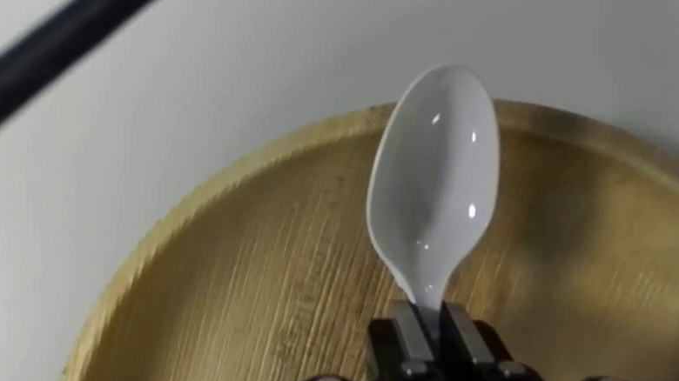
Input: What's the 3D distance the round wooden plate @ (216, 350) to the white plastic spoon @ (438, 175) (cm)? Use a full sentence.
Output: The round wooden plate and the white plastic spoon are 9.8cm apart.
Input: 8.7cm wide hole, the white plastic spoon pass or not
Output: yep
Input: Depth check: which is nearer the camera, the white plastic spoon or the round wooden plate? Use a full sentence.
Output: Checking the white plastic spoon against the round wooden plate, the one with less depth is the white plastic spoon.
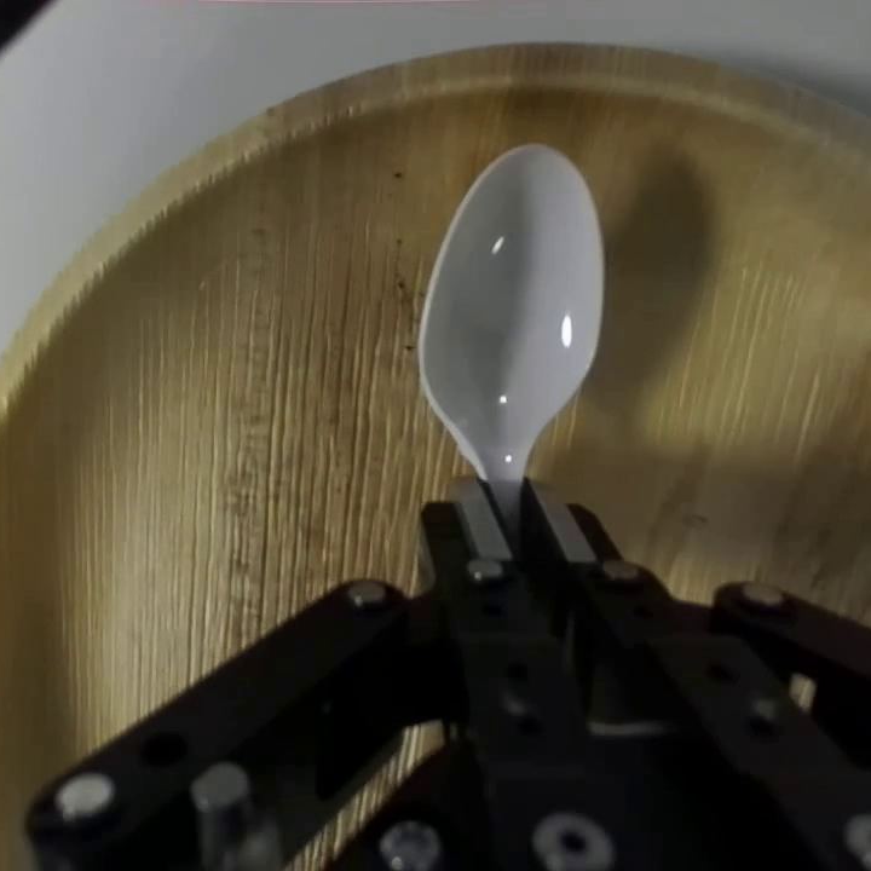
Input: What's the 3D distance the white plastic spoon @ (517, 290) to the round wooden-looking plate @ (159, 425) (cm)? Use a full sentence.
Output: The white plastic spoon and the round wooden-looking plate are 8.8cm apart.
Input: Depth check: which is nearer the camera, the round wooden-looking plate or the white plastic spoon? Use a full sentence.
Output: Checking the round wooden-looking plate against the white plastic spoon, the one with less depth is the white plastic spoon.
